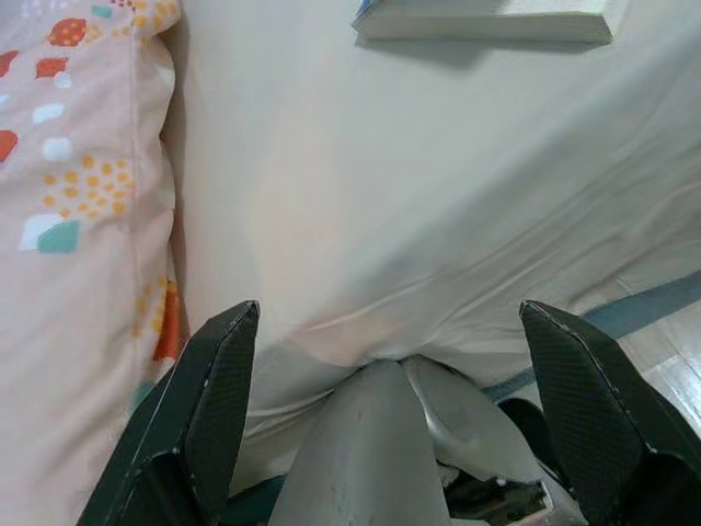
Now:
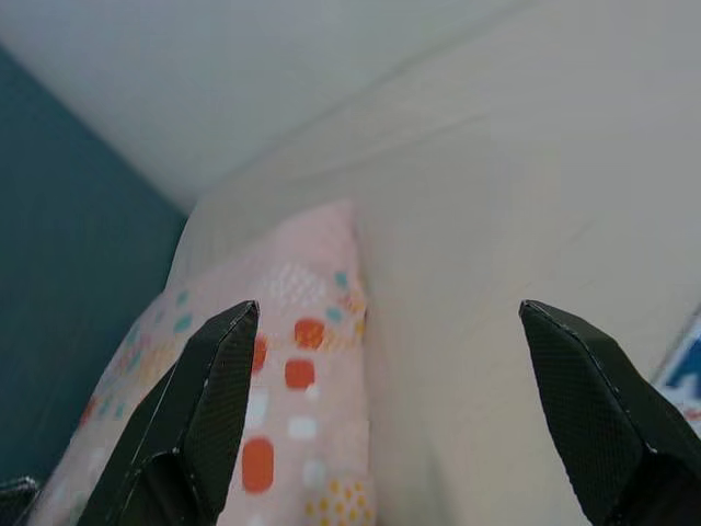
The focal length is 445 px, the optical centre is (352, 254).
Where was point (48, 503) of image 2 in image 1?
out of view
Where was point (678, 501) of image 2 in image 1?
on the gripper
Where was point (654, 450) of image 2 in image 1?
on the gripper
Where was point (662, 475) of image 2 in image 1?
on the gripper
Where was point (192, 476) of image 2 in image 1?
on the gripper
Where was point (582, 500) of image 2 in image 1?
on the gripper
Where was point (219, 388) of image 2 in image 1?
on the gripper
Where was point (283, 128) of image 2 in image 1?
out of view
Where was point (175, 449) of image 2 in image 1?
on the gripper
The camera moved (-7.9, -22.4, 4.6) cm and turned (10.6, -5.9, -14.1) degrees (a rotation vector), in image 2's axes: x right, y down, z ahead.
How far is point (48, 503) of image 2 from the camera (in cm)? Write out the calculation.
Match in image 1: out of view, so can't triangulate
Depth ≈ 35.0 cm
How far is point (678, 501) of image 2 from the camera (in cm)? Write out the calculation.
Match in image 1: it moves with the camera, so can't triangulate
Depth ≈ 6.8 cm
